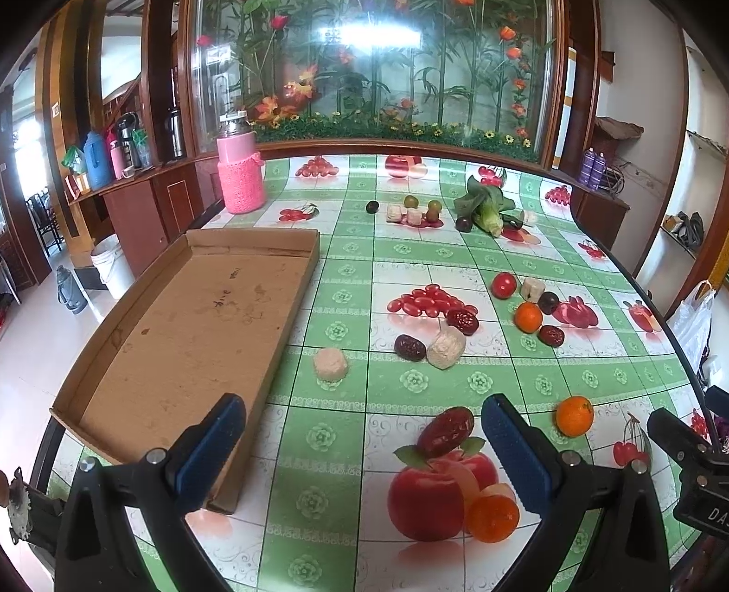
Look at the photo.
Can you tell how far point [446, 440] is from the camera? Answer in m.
0.158 m
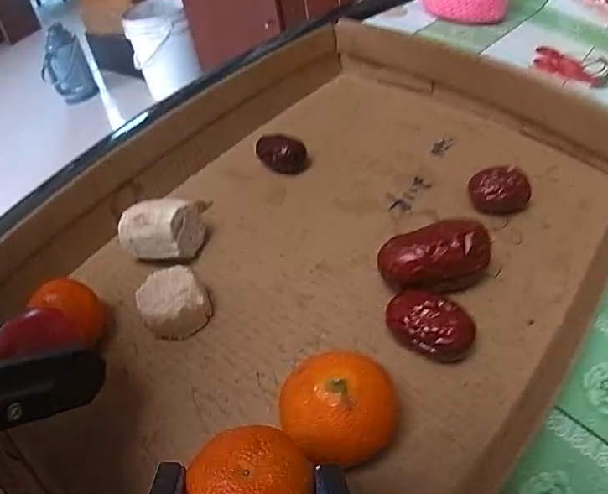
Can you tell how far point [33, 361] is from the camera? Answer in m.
0.121 m
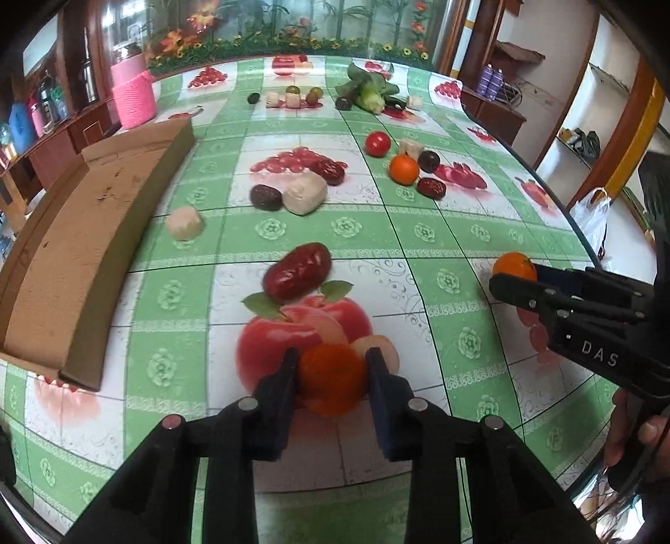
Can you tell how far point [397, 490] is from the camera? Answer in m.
0.094 m
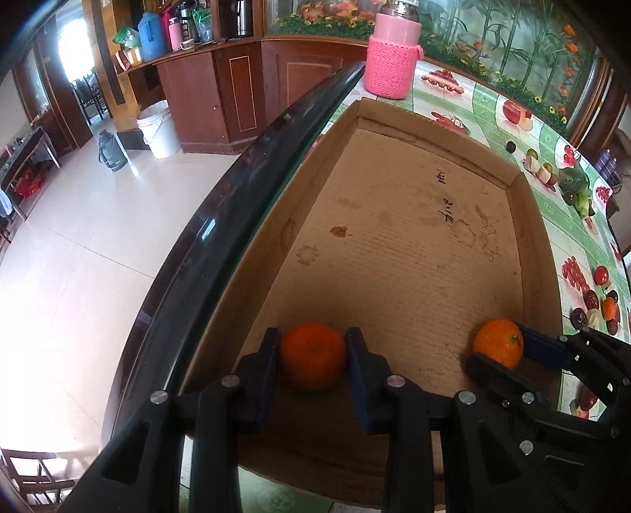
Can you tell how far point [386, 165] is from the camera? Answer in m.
0.199 m
